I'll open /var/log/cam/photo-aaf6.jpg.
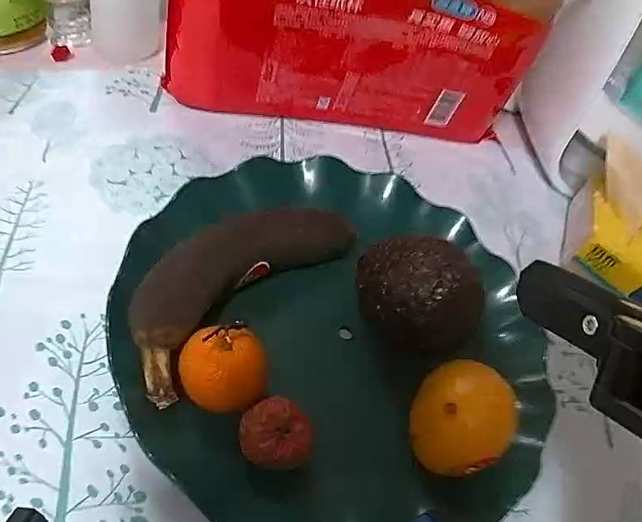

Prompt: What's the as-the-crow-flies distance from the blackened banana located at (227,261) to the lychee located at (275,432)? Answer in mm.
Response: about 87 mm

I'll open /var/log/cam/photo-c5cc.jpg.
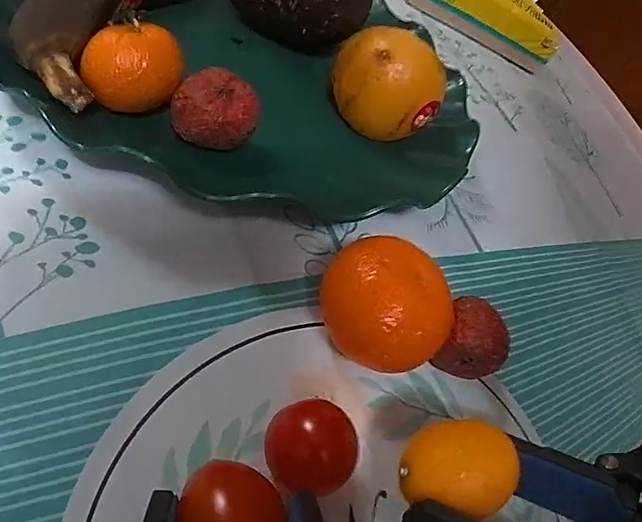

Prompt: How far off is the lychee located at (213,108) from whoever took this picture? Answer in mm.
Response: about 168 mm

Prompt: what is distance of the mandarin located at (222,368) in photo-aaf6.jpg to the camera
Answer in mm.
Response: about 199 mm

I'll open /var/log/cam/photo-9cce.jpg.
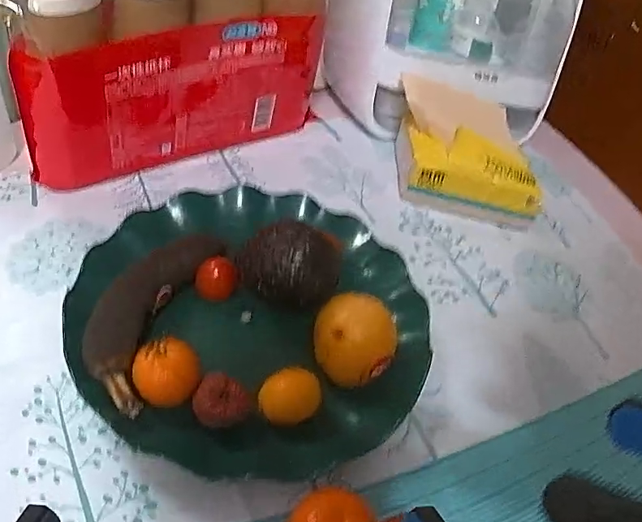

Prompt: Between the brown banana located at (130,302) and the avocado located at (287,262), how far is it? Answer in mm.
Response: about 99 mm

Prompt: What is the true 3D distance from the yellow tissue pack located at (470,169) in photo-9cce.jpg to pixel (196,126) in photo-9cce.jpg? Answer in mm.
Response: about 246 mm

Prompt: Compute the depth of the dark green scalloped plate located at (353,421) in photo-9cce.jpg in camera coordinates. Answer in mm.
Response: about 283 mm

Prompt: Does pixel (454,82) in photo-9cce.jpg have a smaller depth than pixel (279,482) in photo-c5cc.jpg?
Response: no

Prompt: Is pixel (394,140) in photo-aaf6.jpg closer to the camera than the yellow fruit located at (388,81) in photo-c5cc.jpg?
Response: no

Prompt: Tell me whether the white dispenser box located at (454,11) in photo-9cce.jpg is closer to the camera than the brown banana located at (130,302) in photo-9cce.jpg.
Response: no

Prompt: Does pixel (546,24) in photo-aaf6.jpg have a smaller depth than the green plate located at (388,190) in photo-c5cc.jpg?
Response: no

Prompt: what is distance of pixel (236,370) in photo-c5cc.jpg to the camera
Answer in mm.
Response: about 150 mm

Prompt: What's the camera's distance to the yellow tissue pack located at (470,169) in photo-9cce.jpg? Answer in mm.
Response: about 438 mm

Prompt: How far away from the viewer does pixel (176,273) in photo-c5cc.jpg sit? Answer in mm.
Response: about 159 mm

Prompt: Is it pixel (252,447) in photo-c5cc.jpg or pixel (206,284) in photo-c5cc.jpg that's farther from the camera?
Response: pixel (206,284) in photo-c5cc.jpg

